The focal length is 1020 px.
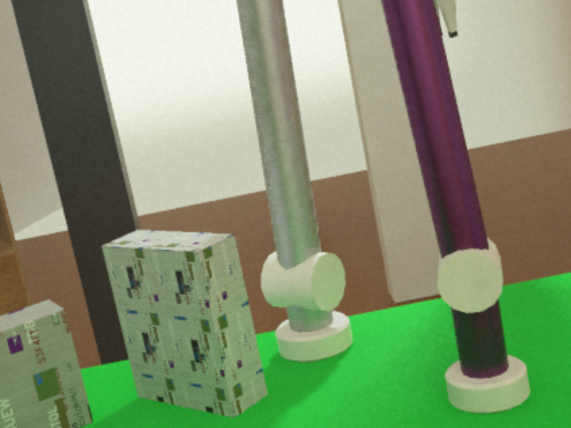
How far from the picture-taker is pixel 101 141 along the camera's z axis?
2.66 m

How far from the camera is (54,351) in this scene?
1241mm

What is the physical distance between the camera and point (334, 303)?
1.34 meters

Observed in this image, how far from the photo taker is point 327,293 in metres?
1.33

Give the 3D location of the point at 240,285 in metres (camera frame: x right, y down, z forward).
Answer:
(-0.054, 0.086, 1.222)

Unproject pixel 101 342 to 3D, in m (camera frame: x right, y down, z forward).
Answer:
(-0.507, 0.354, 2.794)

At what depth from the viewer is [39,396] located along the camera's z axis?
48.73 inches

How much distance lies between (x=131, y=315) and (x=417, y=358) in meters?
0.36

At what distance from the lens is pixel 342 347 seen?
4.406 feet

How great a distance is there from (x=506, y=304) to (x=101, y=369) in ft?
1.88

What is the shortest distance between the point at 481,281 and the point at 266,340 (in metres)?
0.44

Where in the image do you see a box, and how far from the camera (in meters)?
(186, 320), 1.216 meters

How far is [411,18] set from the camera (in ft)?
3.36

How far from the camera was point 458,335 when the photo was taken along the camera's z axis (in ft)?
3.68
